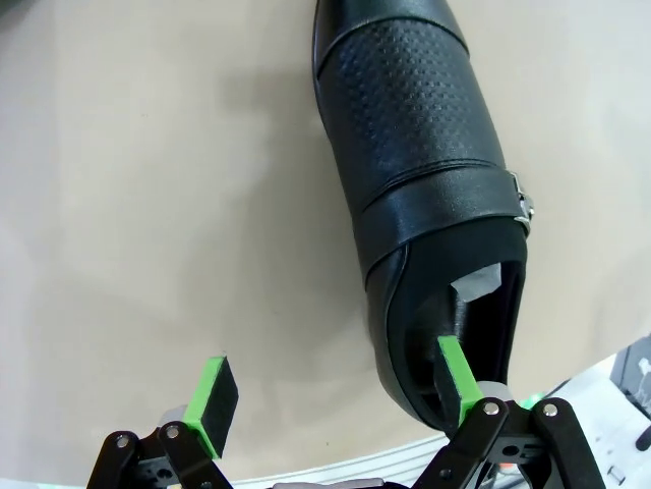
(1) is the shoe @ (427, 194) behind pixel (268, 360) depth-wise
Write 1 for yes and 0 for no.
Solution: 0
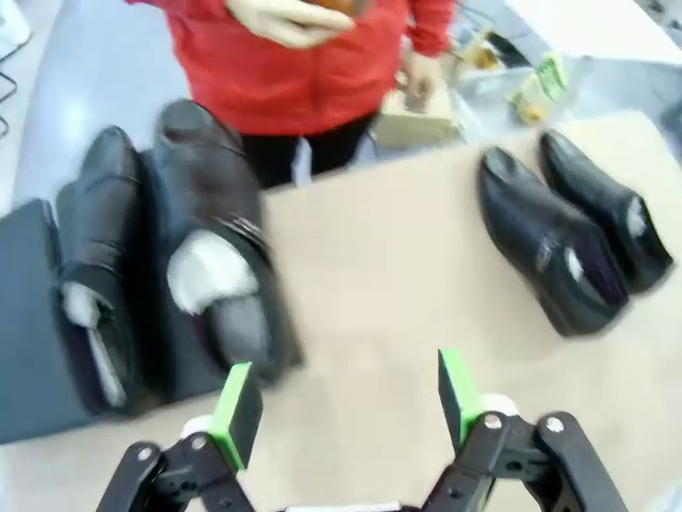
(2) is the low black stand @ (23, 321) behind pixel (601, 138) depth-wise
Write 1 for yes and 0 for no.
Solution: 0
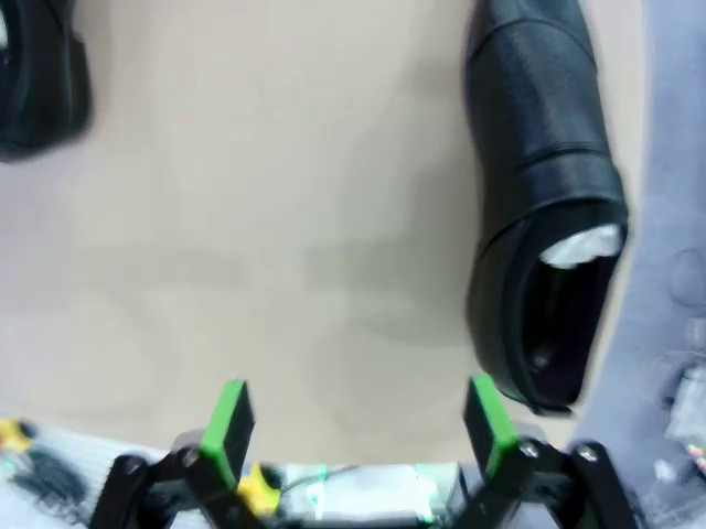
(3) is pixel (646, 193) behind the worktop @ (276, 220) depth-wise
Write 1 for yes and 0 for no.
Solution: 1
